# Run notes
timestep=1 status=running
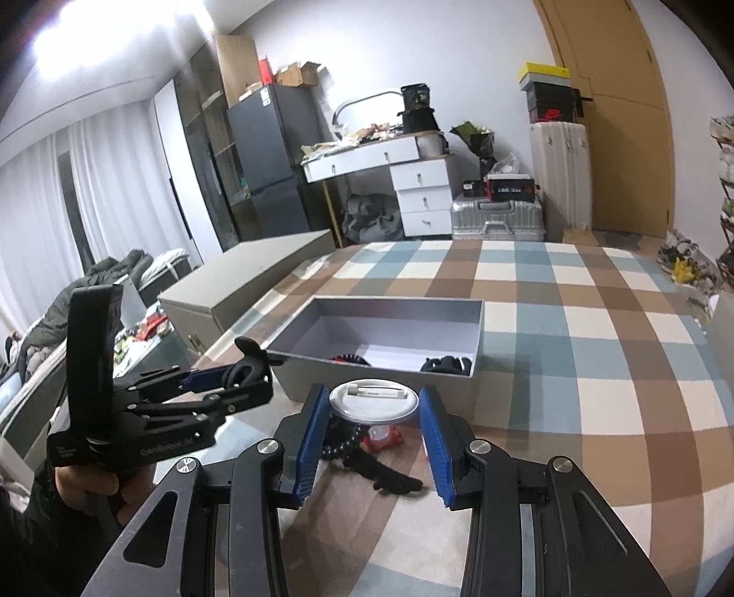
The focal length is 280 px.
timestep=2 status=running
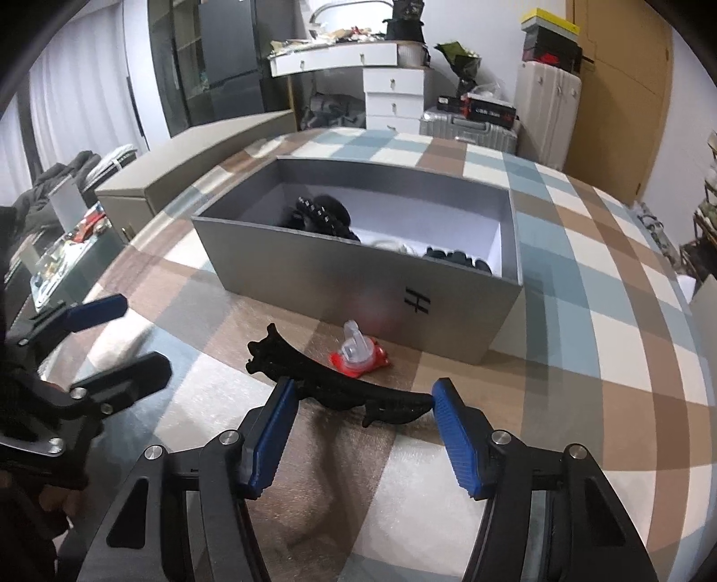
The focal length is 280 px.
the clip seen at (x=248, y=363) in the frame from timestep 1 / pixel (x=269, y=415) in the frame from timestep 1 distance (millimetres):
82
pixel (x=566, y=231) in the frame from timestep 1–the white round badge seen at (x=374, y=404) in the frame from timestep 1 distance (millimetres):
1521
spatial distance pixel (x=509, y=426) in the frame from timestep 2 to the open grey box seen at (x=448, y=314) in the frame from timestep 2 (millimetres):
70
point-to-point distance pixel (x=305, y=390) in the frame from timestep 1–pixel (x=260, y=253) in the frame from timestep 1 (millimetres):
506
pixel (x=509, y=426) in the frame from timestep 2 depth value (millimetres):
122
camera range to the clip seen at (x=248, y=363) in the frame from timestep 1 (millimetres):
205
